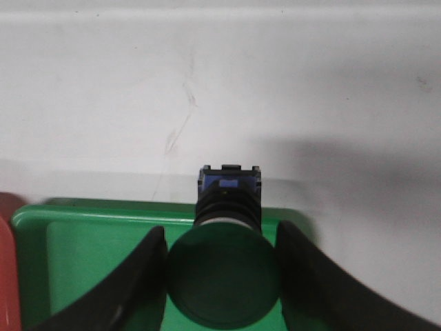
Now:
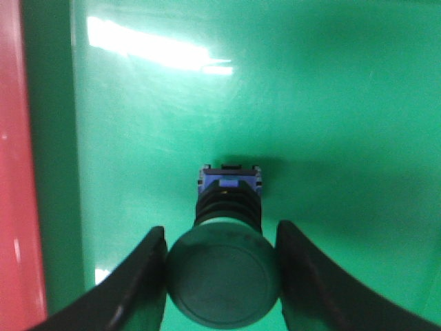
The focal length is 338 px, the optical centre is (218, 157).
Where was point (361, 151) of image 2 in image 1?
hidden
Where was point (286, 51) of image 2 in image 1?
hidden
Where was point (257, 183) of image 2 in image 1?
moved
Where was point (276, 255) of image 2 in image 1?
on the gripper
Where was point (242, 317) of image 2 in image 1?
moved
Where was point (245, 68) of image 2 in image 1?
hidden
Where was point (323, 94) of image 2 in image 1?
hidden
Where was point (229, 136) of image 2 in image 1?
hidden
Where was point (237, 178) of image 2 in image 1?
moved
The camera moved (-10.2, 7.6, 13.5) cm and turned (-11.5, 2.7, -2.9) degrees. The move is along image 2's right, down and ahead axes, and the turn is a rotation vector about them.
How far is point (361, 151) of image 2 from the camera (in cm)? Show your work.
Match in image 1: hidden, so can't triangulate
Depth by eye ~ 18.0 cm
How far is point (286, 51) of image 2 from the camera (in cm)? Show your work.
Match in image 1: hidden, so can't triangulate
Depth by eye ~ 17.0 cm
